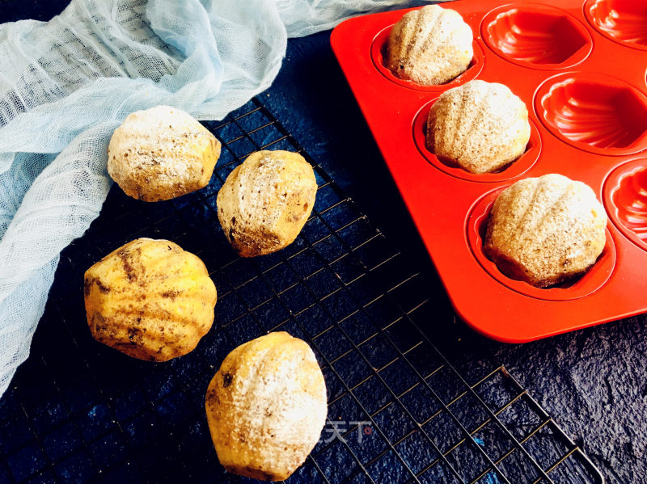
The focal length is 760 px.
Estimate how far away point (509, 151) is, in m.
0.436
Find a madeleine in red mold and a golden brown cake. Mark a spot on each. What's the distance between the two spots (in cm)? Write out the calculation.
Madeleine in red mold: at (545, 229), depth ≈ 39.8 cm
Golden brown cake: at (149, 300), depth ≈ 36.8 cm
Offset across the image ≈ 20.3 cm
Depth offset = 39.8 − 36.8 = 3.0 cm
Total distance = √(offset across the image² + depth offset²) = √(20.3² + 3.0²) = 20.5 cm
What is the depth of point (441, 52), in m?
0.471
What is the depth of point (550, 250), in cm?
39.9
